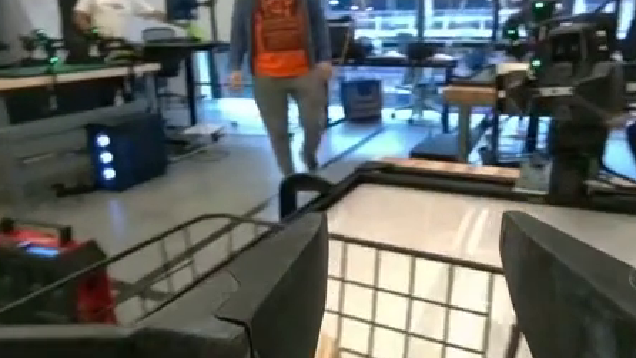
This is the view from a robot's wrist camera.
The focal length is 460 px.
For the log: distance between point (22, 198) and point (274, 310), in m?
3.692
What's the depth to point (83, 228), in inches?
115.0
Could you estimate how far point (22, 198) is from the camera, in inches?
127.2
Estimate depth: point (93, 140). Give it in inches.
136.5
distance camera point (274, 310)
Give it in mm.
69
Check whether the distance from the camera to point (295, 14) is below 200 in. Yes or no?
yes
